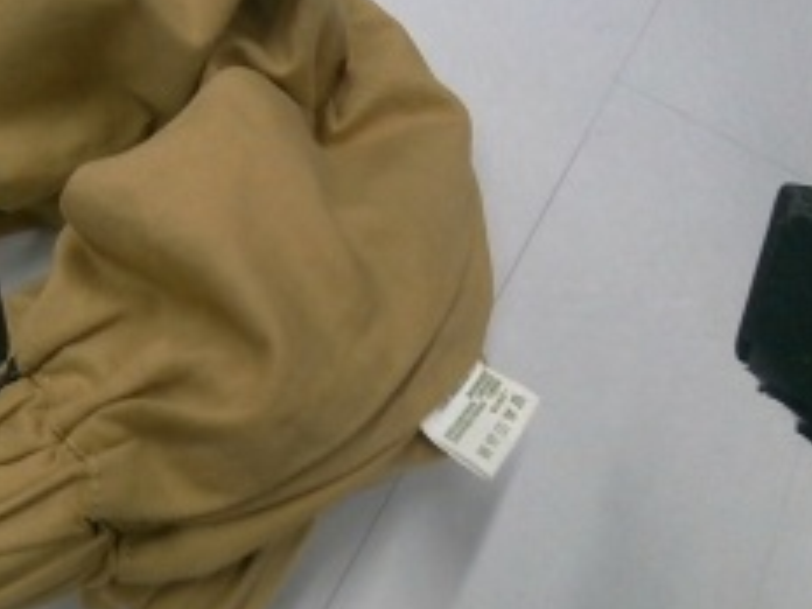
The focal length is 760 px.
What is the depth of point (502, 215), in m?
0.232
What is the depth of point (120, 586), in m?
0.145
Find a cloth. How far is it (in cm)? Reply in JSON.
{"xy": [152, 229], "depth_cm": 14.7}
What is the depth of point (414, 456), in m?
0.164
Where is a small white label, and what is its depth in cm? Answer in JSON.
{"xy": [481, 421], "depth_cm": 16.2}
